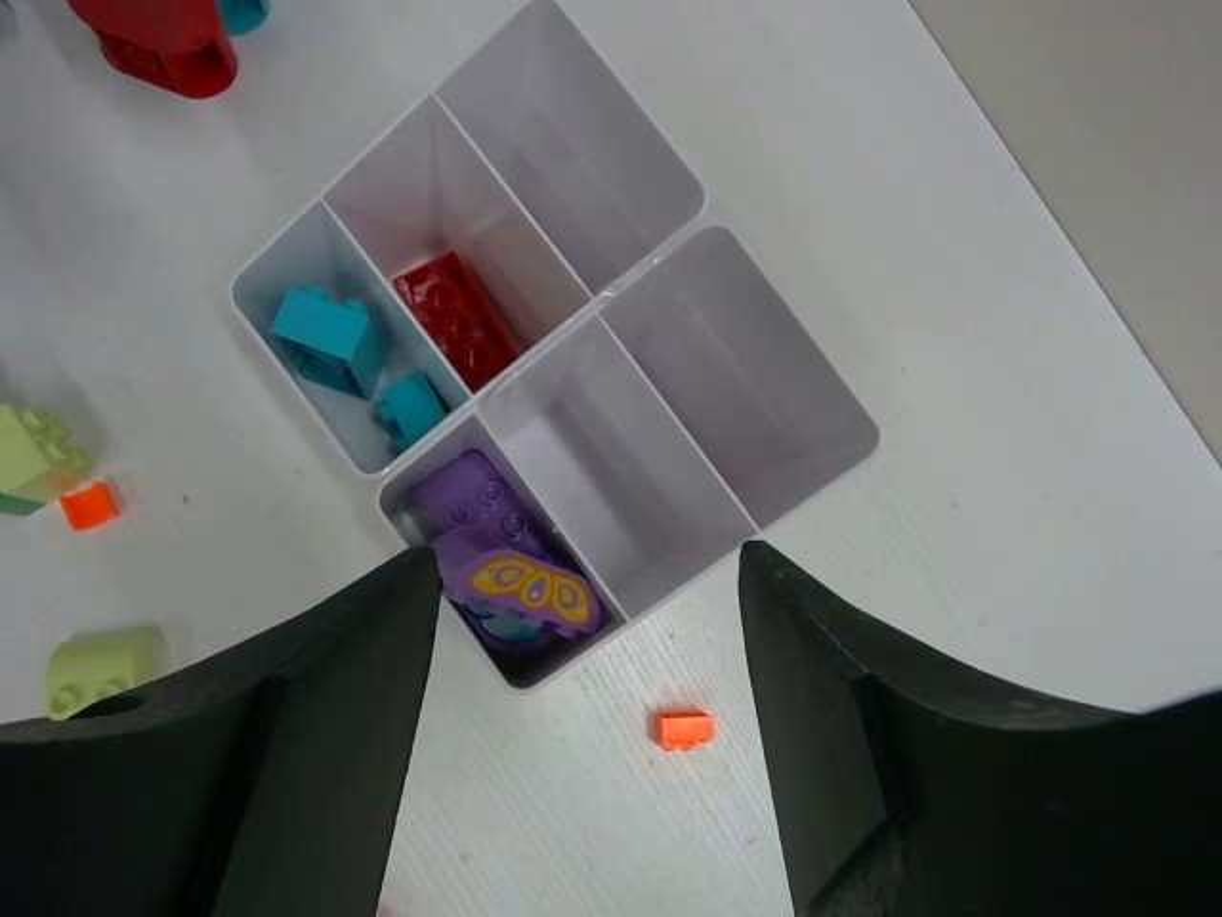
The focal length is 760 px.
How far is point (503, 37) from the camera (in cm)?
25.9
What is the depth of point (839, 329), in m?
0.400
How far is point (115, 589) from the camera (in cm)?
31.6
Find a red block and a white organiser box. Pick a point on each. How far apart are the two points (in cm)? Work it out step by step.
Red block: pixel (167, 42), depth: about 32.5 cm
White organiser box: pixel (673, 348), depth: about 33.1 cm
Gap in the image plane: about 25.8 cm
Depth gap = 33.1 - 32.5 = 0.6 cm
Total distance = sqrt(gap in the image plane^2 + depth gap^2) = sqrt(25.8^2 + 0.6^2) = 25.8 cm
